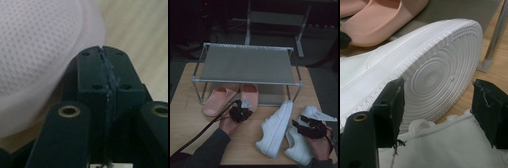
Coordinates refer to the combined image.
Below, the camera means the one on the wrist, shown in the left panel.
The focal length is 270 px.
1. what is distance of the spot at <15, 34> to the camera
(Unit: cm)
9.6 centimetres
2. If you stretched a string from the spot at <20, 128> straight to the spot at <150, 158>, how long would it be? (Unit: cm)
5.3 centimetres
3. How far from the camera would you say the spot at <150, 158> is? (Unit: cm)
7.0 centimetres
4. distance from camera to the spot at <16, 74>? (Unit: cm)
9.4 centimetres
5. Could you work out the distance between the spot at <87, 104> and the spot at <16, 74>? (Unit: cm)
3.1 centimetres
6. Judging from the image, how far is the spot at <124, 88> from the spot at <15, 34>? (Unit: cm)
4.5 centimetres
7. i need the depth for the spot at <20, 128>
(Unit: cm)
10.3 centimetres
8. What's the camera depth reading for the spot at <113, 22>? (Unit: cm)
15.5 centimetres
